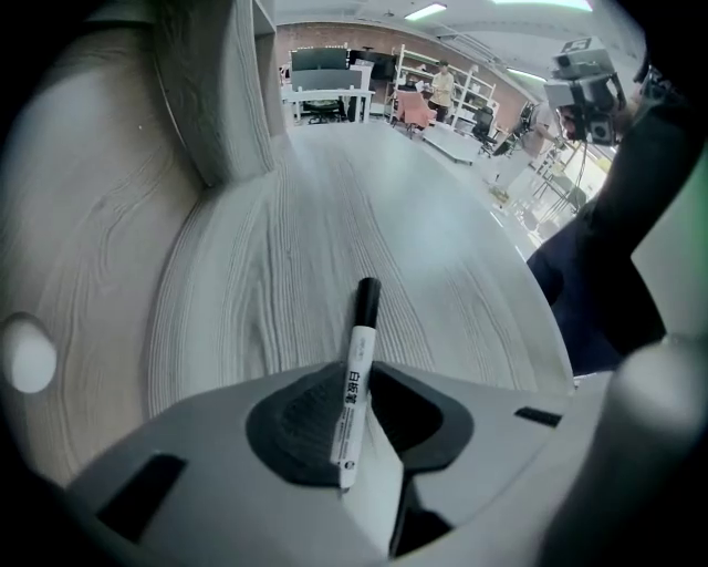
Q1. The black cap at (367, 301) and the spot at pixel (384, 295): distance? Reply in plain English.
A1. It's about 0.7 inches.

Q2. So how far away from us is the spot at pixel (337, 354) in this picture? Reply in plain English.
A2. I'd estimate 4.6 inches.

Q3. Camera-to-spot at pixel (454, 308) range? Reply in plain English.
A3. The camera is 5.4 inches from the spot at pixel (454, 308).

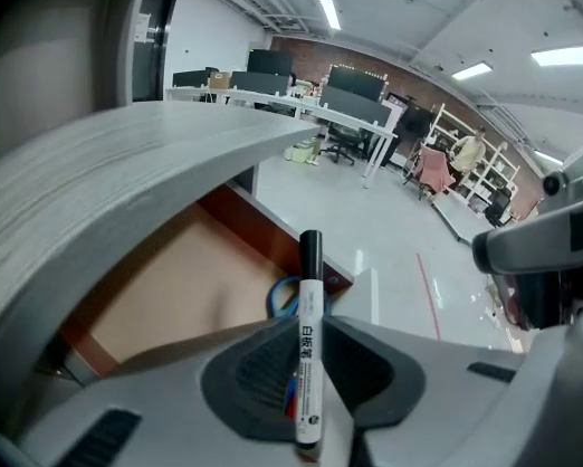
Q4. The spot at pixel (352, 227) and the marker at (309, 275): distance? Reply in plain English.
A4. It's about 50.1 inches.

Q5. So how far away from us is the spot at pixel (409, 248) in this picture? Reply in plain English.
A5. I'd estimate 49.0 inches.

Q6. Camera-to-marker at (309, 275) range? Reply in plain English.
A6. The camera is 4.2 inches from the marker at (309, 275).

